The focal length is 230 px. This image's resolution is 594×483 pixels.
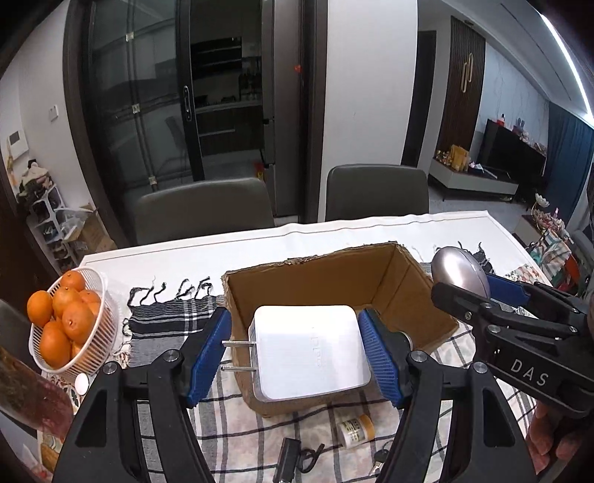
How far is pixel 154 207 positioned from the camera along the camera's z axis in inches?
19.44

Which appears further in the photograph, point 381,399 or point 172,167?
point 172,167

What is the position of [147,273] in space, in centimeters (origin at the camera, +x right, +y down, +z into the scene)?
(-33.6, 4.7, 44.3)

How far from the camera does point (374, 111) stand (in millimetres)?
1121

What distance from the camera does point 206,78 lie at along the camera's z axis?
2356 millimetres

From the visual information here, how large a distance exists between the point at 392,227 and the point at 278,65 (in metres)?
1.214

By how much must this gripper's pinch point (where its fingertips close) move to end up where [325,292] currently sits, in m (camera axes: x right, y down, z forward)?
(0.044, 0.021, 0.187)

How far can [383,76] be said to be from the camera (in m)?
0.964

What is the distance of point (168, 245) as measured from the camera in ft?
1.682

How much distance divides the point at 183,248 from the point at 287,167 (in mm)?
1211

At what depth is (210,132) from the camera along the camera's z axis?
2646mm

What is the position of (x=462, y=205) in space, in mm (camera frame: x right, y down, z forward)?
(2000, -559, 2133)

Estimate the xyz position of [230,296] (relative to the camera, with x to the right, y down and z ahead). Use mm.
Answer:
(-70, 48, 242)

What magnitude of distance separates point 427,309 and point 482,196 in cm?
321.9

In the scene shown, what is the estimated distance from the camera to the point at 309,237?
534 millimetres

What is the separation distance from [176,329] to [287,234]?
12.78 inches

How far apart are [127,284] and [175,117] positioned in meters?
1.095

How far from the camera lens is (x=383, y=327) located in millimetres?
94

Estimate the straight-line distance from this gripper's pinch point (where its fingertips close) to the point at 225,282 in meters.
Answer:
0.132

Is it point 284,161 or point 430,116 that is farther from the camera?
point 430,116

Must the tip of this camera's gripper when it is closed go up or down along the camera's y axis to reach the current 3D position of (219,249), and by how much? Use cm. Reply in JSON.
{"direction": "up", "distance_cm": 4.3}

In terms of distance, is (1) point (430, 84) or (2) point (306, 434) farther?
(1) point (430, 84)

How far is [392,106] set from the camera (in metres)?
1.104

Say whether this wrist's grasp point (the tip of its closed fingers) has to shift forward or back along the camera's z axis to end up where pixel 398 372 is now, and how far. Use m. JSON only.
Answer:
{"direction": "back", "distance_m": 0.064}

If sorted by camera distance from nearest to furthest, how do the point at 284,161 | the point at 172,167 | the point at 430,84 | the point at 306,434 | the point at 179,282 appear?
the point at 306,434 → the point at 179,282 → the point at 172,167 → the point at 284,161 → the point at 430,84

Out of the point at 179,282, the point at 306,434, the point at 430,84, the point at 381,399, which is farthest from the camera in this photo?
the point at 430,84

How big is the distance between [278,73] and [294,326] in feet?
4.894
